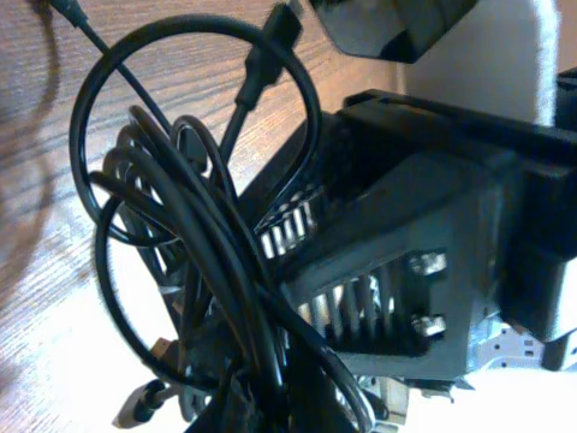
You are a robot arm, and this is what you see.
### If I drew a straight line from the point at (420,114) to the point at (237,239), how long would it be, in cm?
~6.8 cm

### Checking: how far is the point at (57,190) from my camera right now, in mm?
The depth is 153 mm.

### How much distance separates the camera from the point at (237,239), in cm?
Roughly 9.1 cm.

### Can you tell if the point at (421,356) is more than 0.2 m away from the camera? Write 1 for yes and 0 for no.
0

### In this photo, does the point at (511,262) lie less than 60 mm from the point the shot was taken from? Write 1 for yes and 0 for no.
0

